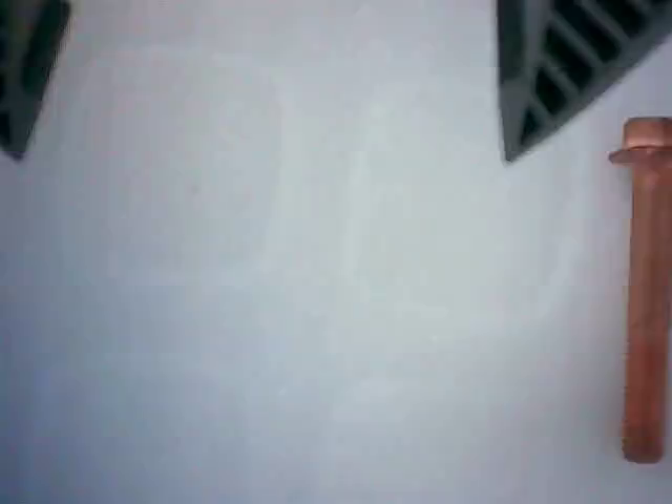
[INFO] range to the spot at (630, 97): 22.5 cm
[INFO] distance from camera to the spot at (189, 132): 22.3 cm
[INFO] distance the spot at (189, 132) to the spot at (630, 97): 20.8 cm
